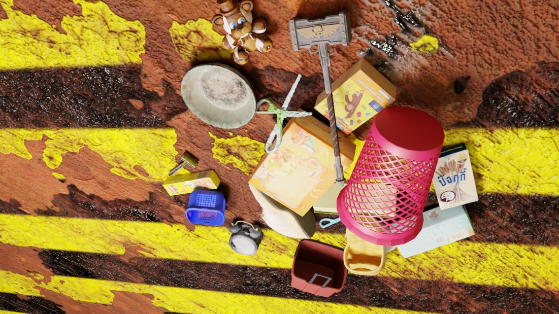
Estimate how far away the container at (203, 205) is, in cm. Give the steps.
Edges: (186, 209), (225, 209)
Real size across the view ≈ 9.7 cm
Size in the image = 225 - 186 = 39 px
Focal length ≈ 470 px
Depth = focal length * real size / size in the image = 470 * 9.7 / 39 = 116.9 cm
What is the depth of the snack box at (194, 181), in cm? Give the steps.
Edges: (163, 187), (219, 178)
Real size across the view ≈ 14.2 cm
Size in the image = sqrt((219 - 163)^2 + (187 - 178)^2) = 57 px
Depth = focal length * real size / size in the image = 470 * 14.2 / 57 = 117.1 cm
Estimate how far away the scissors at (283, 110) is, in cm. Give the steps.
Edges: (299, 74), (267, 153)
Real size across the view ≈ 16.5 cm
Size in the image = sqrt((299 - 267)^2 + (153 - 74)^2) = 85 px
Depth = focal length * real size / size in the image = 470 * 16.5 / 85 = 91.2 cm
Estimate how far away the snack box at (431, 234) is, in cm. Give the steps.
Edges: (396, 246), (470, 221)
Real size across the view ≈ 17.7 cm
Size in the image = sqrt((470 - 396)^2 + (246 - 221)^2) = 78 px
Depth = focal length * real size / size in the image = 470 * 17.7 / 78 = 106.7 cm
